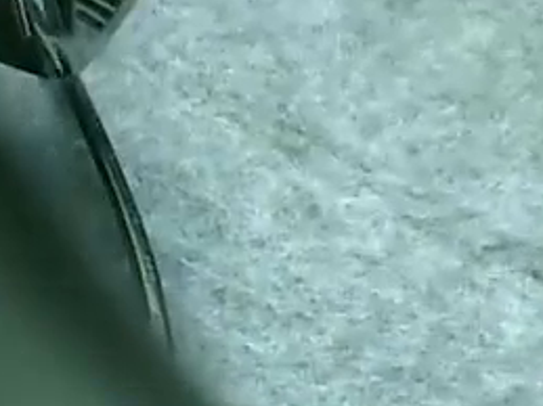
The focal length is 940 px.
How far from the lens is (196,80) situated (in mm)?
229

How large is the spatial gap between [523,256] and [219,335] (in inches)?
2.70

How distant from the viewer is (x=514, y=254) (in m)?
0.204

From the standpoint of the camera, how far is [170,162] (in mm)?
221

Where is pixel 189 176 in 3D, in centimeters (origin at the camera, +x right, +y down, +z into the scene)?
(-1.8, -0.6, 21.9)

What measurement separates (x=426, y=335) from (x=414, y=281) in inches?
0.50

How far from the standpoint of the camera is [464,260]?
8.04 inches

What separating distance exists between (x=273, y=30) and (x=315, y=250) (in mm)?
57

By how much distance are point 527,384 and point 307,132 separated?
0.076 m

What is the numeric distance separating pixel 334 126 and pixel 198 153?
0.104 ft

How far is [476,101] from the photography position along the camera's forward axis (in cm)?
22.0

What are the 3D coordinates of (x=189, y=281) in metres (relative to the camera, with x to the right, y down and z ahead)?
(-0.018, 0.017, 0.209)

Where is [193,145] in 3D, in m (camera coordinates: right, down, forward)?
(-0.017, -0.013, 0.222)

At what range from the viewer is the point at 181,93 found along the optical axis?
0.748 feet

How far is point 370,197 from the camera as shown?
21.3 cm

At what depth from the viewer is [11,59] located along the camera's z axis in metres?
0.196

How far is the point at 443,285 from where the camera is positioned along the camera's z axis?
7.97 inches
